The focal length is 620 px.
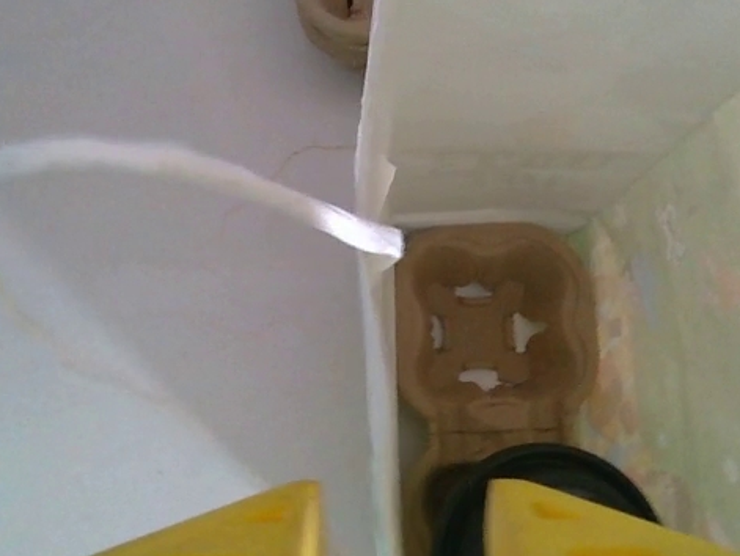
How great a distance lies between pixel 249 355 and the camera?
0.349 meters

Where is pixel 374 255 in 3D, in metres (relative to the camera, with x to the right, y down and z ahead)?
(0.001, -0.003, 0.094)

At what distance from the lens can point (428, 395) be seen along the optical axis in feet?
1.010

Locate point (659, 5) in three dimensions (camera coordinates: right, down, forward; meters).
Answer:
(0.070, -0.066, 0.146)

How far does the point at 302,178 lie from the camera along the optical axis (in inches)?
14.65

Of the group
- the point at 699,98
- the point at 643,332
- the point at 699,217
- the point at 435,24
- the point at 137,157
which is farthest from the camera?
the point at 137,157

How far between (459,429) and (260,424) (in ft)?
0.363

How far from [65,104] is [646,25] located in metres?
0.341

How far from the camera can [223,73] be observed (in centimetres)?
38.5

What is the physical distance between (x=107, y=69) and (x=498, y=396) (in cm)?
30.3

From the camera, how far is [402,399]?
0.330 meters

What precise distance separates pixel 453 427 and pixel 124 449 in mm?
177

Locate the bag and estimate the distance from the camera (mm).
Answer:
[552, 79], 181 mm

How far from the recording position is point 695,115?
20.4 centimetres

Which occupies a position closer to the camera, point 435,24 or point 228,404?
point 435,24

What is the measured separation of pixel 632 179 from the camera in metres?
0.261

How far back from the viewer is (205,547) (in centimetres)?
7.2

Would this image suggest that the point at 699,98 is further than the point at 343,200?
No
